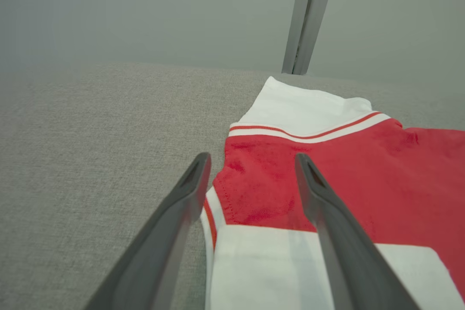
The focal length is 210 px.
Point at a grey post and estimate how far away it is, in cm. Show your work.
Pixel: (305, 36)
Edge pixels: (289, 33), (316, 38)
Apparent size = sqrt((316 - 289)^2 + (38 - 33)^2) = 27 px
Actual size: about 7.7 cm
Distance = focal length * actual size / apparent size = 210 * 7.7 / 27 = 59.9 cm
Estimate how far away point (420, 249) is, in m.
0.13
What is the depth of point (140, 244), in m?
0.06
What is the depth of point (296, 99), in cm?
24.3
